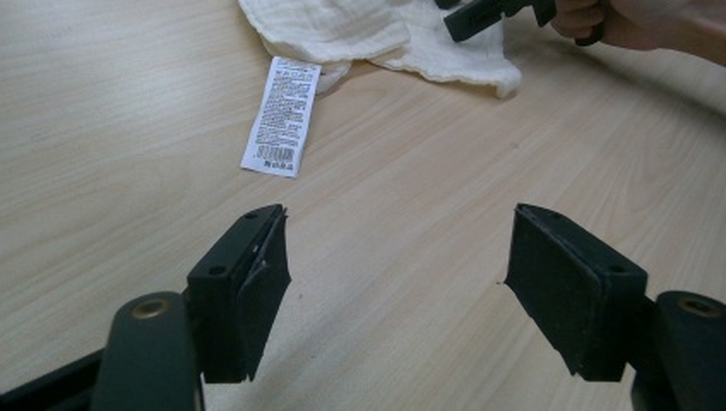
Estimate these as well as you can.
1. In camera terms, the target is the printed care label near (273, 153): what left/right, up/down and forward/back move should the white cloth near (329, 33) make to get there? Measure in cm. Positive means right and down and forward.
-2.5, 9.0, -5.7
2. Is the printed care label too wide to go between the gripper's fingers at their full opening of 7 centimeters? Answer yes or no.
no
